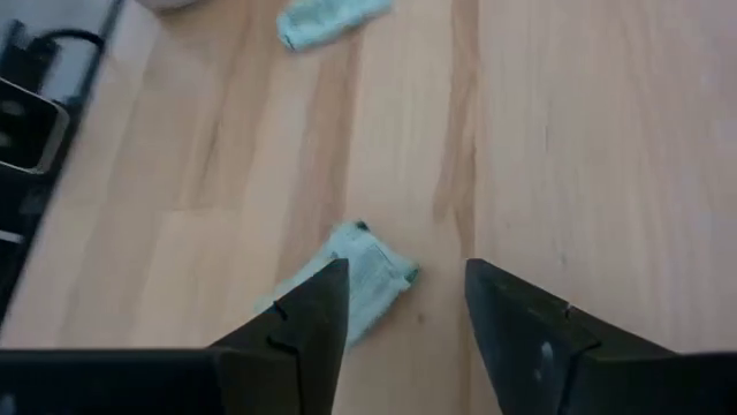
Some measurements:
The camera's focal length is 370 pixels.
* **the surface at (466, 121) ↔ the surface at (577, 188) distance:** 4 cm
* **camera depth of the wooden table near (576, 137):** 12 cm
